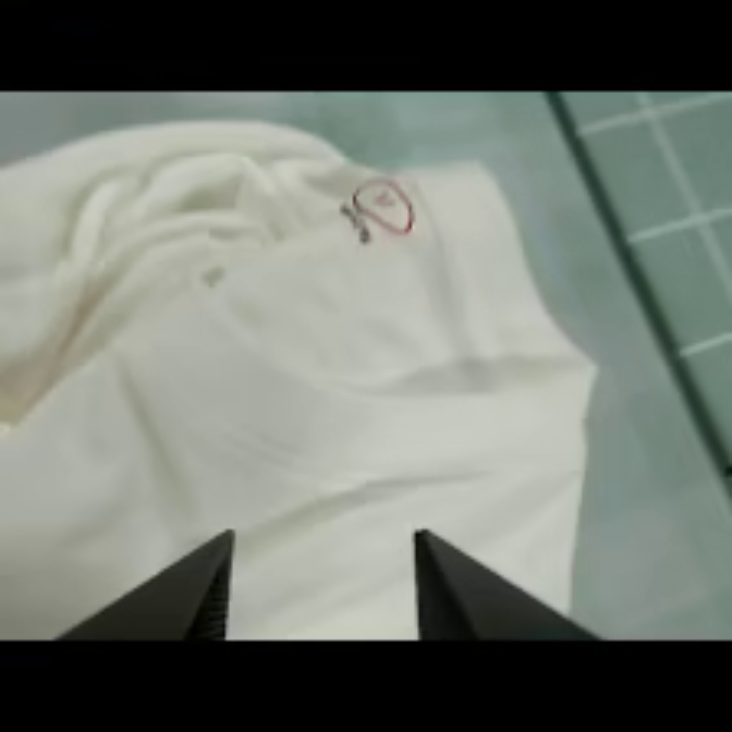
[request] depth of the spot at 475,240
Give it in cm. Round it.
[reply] Around 32 centimetres.
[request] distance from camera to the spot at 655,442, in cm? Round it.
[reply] Around 35 centimetres.
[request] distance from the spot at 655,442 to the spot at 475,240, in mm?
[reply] Around 130 millimetres.
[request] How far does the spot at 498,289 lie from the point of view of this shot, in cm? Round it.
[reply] Around 31 centimetres.
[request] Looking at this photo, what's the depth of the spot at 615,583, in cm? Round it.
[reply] Around 34 centimetres.
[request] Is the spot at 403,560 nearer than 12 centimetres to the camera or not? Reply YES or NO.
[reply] NO.
